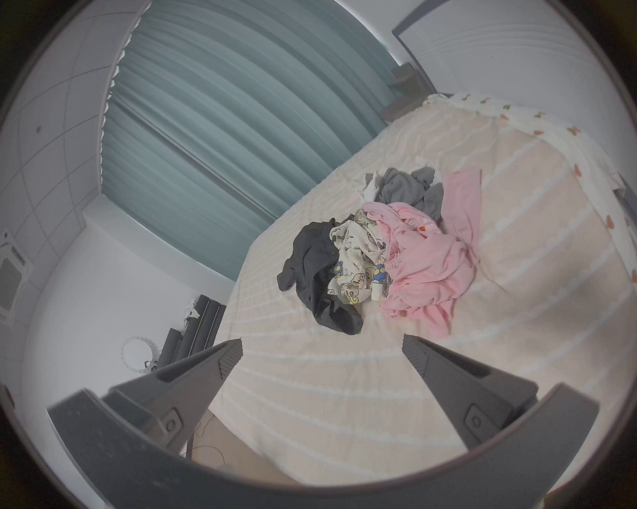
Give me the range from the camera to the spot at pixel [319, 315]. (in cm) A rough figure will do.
Approximately 42 cm.

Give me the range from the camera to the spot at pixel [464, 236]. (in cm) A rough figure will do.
Approximately 25 cm.

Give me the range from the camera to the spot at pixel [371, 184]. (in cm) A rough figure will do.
Approximately 44 cm.

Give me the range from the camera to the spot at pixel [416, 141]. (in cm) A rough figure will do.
Approximately 43 cm.

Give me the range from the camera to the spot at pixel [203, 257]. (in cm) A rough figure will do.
Approximately 234 cm.

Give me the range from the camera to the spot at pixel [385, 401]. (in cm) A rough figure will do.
Approximately 23 cm.

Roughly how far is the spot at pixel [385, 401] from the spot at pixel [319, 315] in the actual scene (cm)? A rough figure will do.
Estimated: 24 cm.

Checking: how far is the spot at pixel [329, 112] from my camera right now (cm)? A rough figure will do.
The camera is 103 cm from the spot at pixel [329, 112].

